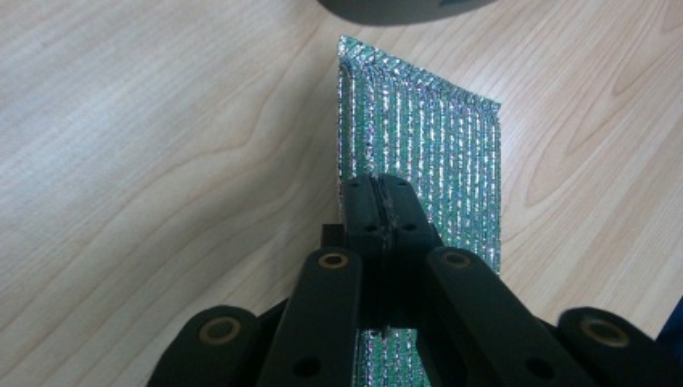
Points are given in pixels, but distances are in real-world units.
- Euclidean distance the spot at pixel x=166, y=134 to the spot at pixel x=588, y=49: 22 cm.
- line length the spot at pixel x=213, y=228 to the spot at pixel x=397, y=344: 8 cm.
- the spot at pixel x=397, y=344 z-depth: 11 cm.
- straight-line distance the spot at pixel x=218, y=274 to the spot at pixel x=418, y=226: 9 cm.
- distance from camera to the spot at pixel x=166, y=134: 13 cm.
- the spot at pixel x=588, y=49 distance from lens: 19 cm.
- estimated depth of the spot at pixel x=498, y=302: 6 cm.
